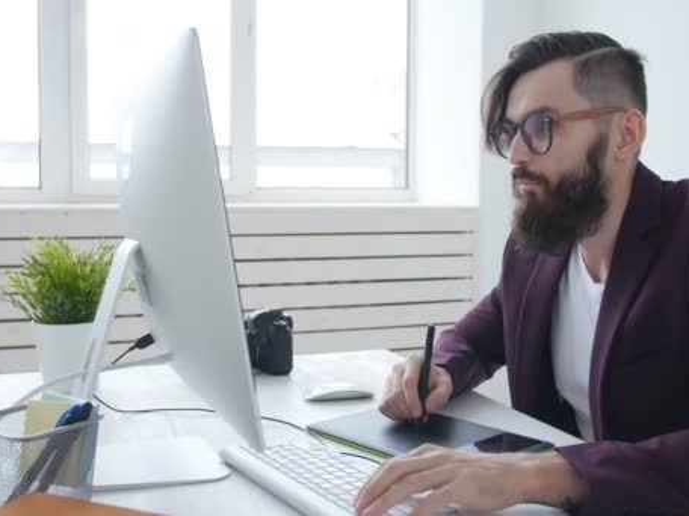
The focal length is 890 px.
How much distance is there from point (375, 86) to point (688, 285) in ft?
7.79

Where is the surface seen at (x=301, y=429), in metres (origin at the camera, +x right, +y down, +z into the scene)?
(-0.06, 0.25, 1.31)

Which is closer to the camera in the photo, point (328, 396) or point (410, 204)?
point (328, 396)

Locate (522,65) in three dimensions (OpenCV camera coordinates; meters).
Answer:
(0.29, -0.32, 1.46)

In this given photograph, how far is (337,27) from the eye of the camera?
3.40 meters

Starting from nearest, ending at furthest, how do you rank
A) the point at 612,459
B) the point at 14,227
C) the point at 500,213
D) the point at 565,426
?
the point at 612,459 → the point at 565,426 → the point at 14,227 → the point at 500,213

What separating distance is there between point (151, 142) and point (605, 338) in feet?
2.33

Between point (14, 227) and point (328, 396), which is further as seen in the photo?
point (14, 227)

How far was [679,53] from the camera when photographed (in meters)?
2.48

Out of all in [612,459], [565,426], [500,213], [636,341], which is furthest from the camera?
[500,213]

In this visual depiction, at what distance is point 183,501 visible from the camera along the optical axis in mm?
1008

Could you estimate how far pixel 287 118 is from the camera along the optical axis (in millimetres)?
3343

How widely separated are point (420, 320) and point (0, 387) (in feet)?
6.03

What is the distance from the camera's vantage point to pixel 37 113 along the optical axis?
3026mm

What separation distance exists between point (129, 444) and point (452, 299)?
2.08 metres

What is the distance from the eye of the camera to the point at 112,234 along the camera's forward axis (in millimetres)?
2751

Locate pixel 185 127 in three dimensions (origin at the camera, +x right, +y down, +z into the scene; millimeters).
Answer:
(-165, -135, 926)

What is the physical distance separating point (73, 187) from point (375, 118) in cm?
117

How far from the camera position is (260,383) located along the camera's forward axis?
1594mm

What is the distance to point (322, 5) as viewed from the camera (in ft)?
11.0

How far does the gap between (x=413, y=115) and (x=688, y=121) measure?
1.30m

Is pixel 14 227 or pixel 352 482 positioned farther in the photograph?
pixel 14 227

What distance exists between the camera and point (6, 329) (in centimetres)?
265
